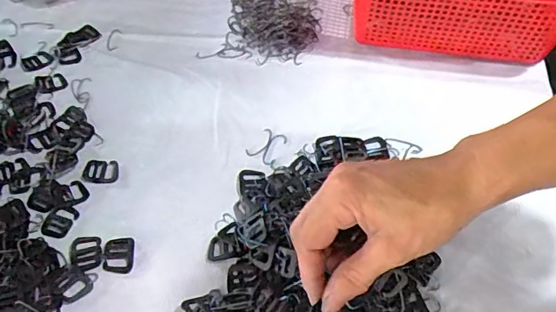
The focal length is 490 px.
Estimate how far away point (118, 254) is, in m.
0.42
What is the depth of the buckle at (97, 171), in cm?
47.7
